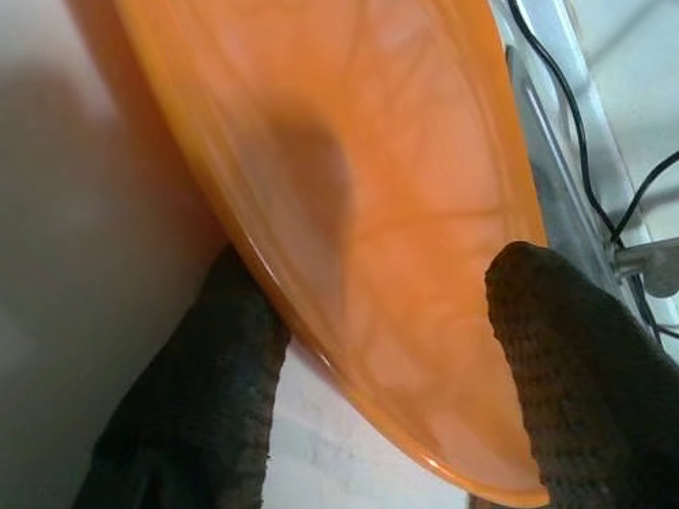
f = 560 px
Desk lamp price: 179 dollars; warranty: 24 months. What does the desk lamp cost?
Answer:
The desk lamp costs 179 dollars.
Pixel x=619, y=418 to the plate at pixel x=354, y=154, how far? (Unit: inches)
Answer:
4.1
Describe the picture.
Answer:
A close-up shows a shiny orange dish between two dark, textured gripper fingers, with metal parts and black cables at the upper right.
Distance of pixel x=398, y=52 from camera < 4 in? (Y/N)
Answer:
N.
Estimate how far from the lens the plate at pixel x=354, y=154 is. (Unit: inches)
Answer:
6.0
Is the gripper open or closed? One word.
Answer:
Open
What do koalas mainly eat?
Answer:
Eucalyptus leaves
